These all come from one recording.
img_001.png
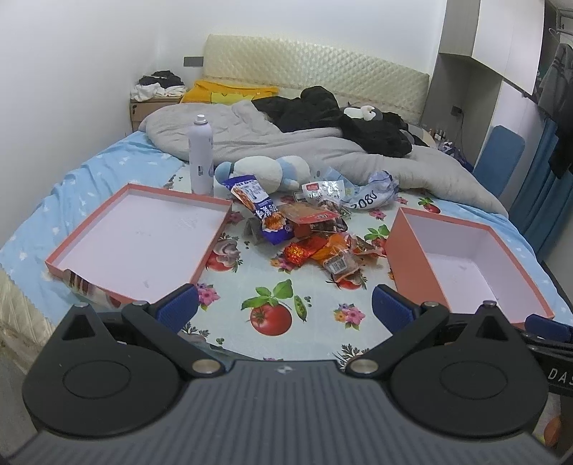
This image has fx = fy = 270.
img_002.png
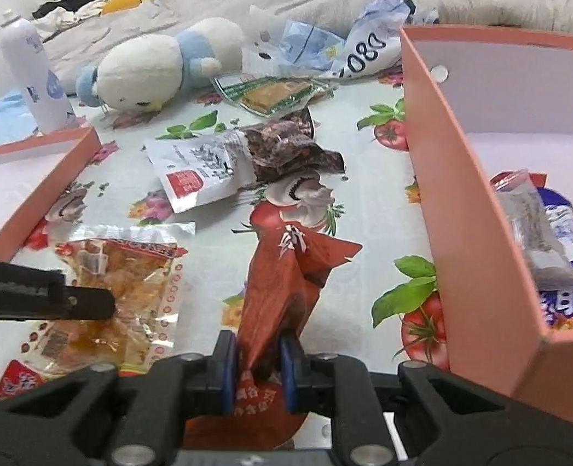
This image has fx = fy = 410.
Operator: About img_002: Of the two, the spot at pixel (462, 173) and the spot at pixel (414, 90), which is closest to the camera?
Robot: The spot at pixel (462, 173)
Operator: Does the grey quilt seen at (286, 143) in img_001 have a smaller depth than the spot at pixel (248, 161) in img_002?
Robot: No
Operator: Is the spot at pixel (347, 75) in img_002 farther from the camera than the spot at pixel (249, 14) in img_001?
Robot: No
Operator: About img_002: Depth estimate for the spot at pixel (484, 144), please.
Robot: 37 cm
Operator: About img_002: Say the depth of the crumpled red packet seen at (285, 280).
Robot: 14 cm
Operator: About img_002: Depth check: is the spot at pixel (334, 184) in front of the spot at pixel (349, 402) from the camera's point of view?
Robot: No
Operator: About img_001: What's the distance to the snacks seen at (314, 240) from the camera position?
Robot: 59 cm
